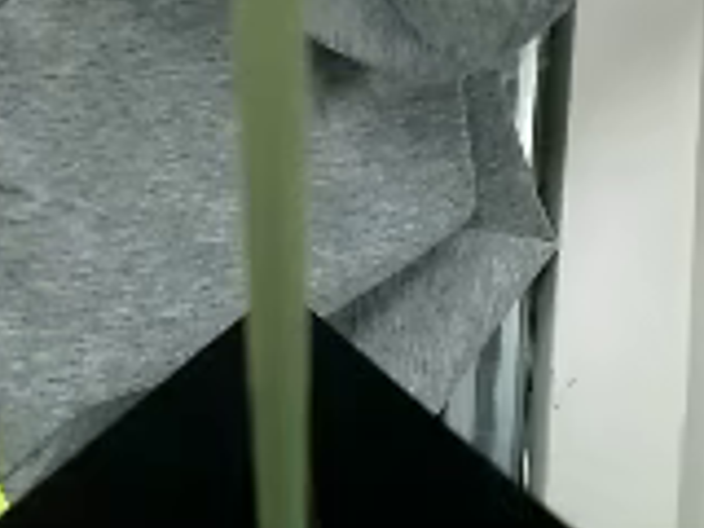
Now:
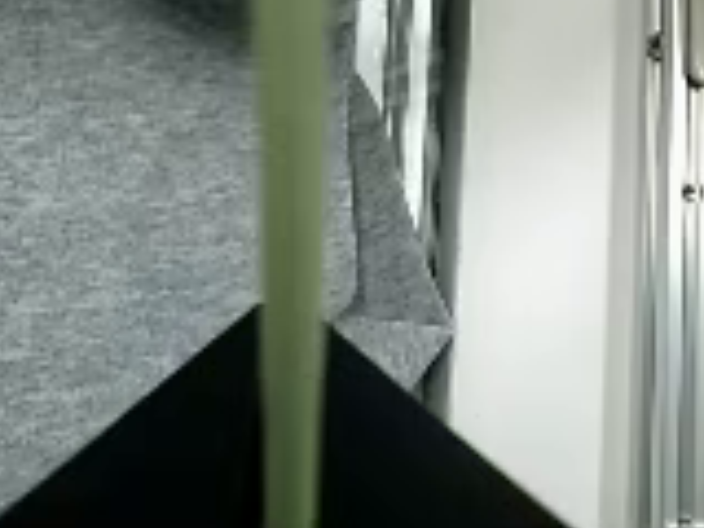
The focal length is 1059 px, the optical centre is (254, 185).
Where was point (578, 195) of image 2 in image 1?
[669, 139]
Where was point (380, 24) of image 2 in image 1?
out of view
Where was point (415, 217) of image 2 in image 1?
[527, 153]
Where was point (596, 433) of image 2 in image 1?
[680, 340]
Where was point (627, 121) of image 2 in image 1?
out of view
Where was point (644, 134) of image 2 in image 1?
out of view
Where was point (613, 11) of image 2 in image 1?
out of view
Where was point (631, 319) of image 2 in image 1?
out of view
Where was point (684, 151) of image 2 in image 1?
out of view
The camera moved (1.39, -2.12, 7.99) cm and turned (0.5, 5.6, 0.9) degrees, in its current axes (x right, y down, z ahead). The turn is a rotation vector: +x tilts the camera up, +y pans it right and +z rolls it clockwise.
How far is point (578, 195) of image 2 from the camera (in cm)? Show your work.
Same point in image 1: (669, 139)
Lens distortion: small
Corrected for the turn = (669, 139) rotated by (-0.5, -5.6, -0.9) degrees = (553, 144)
Shift in y = 144 - 195 = -51 px
Pixels from centre = 144 - 185 = -41 px
Depth = (focal length * move down - pixels from centre * move ahead) / shift = (1059 * (-2.12) - (-41) * 7.99) / (-51) = (-2245.08 - (-327.59)) / (-51) = -1917.49 / (-51) = 37.6 cm
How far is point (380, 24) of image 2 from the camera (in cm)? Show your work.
Same point in image 1: out of view, so can't triangulate
Estimated depth ~ 36.3 cm
